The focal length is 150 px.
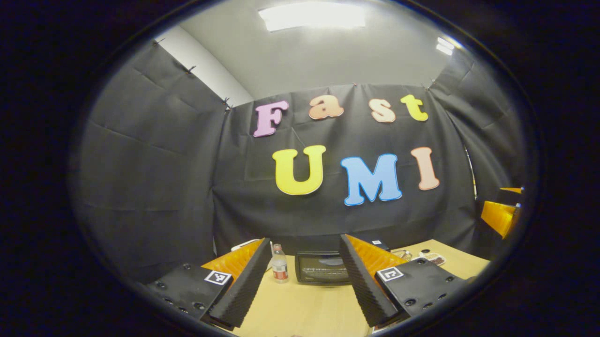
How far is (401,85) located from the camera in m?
0.998

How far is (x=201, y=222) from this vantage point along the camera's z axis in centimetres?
78.2

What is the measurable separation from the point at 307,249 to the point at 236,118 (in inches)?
54.56

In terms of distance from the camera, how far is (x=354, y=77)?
203.2 cm

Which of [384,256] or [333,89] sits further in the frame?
[333,89]

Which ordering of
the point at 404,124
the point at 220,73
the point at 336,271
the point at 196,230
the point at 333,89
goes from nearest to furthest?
the point at 336,271, the point at 196,230, the point at 404,124, the point at 333,89, the point at 220,73

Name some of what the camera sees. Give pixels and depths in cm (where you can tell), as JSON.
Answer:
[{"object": "wooden table", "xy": [304, 308]}, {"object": "bottle", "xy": [280, 264], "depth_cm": 49.0}, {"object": "plate", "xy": [433, 258]}, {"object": "black electric oven", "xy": [322, 267], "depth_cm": 45.4}]

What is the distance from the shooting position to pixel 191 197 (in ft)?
2.526

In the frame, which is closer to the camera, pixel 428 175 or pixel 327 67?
pixel 428 175

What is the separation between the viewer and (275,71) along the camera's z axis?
2.058 meters

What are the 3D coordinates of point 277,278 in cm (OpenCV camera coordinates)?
(-9.7, 51.9, 47.5)

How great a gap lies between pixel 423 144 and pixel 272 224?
1.237 m

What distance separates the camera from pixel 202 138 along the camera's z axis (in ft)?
3.173

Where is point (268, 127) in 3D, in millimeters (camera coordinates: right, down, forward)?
(-261, -402, 1147)

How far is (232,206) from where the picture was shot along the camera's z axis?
0.971m

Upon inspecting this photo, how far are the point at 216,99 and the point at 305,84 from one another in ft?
5.801

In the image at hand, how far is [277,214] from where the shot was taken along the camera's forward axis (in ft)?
2.944

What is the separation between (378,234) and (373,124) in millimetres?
841
